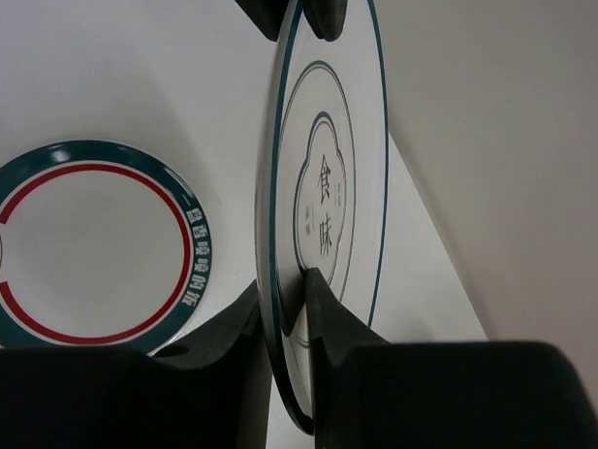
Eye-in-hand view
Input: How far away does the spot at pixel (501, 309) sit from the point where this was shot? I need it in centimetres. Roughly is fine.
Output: Roughly 57 centimetres.
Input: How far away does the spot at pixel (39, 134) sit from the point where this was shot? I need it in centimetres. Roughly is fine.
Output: Roughly 30 centimetres.
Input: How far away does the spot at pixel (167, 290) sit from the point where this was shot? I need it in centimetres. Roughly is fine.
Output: Roughly 33 centimetres.
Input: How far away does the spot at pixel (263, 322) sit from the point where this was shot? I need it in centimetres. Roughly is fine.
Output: Roughly 10 centimetres.
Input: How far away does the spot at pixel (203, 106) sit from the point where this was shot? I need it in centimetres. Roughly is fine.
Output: Roughly 38 centimetres.
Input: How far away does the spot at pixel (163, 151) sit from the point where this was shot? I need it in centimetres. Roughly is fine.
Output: Roughly 35 centimetres.
